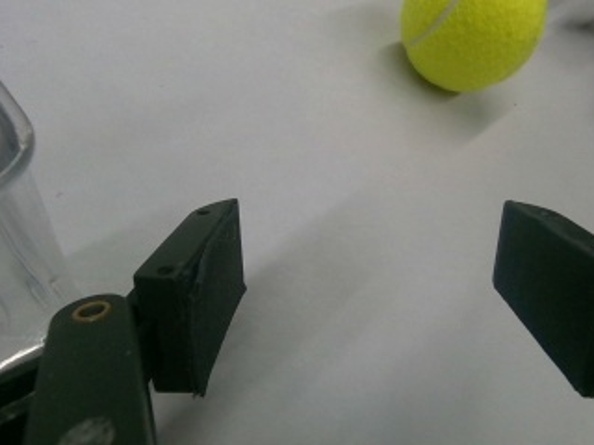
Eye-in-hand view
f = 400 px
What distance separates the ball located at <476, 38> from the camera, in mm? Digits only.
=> 166
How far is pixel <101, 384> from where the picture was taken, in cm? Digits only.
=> 5.2
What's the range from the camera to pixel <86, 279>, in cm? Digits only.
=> 12.0
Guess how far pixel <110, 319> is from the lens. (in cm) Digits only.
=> 6.4
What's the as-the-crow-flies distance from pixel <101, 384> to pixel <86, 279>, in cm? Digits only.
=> 7.8
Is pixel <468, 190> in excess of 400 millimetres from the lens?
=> No
